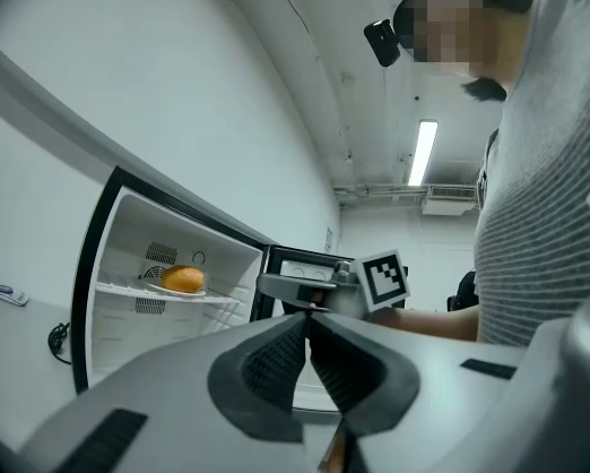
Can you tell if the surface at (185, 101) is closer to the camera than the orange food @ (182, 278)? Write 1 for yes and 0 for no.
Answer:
0
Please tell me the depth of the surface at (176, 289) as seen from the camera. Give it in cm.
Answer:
32.7 cm.
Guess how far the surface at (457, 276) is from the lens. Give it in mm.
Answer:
2628 mm.
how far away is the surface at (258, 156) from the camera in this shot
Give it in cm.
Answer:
137.5 cm.
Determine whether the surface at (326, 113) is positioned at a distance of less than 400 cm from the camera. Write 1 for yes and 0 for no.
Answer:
1
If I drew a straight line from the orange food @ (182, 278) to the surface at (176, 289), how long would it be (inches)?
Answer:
1.1 in.
